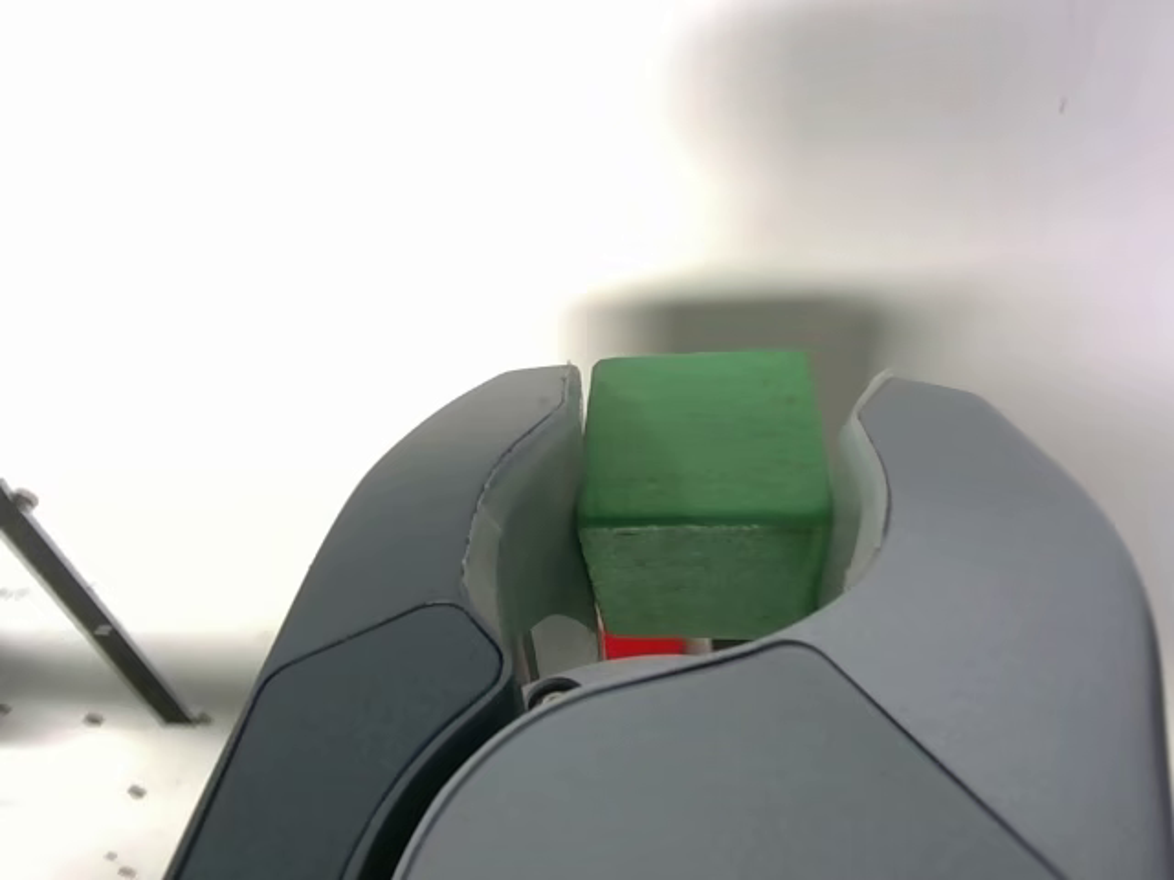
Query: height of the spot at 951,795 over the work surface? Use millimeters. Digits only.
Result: 146
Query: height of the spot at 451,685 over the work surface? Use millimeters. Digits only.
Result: 137
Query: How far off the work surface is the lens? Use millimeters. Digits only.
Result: 177
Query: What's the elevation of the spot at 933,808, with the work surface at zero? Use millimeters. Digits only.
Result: 147
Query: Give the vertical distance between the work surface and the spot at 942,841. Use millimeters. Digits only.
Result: 149
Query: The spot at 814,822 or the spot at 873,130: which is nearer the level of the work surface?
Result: spot at 873,130
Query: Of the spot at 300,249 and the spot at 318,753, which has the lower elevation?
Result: spot at 300,249
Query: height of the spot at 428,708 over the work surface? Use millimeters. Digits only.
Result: 139
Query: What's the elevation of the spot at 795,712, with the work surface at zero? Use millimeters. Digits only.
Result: 140
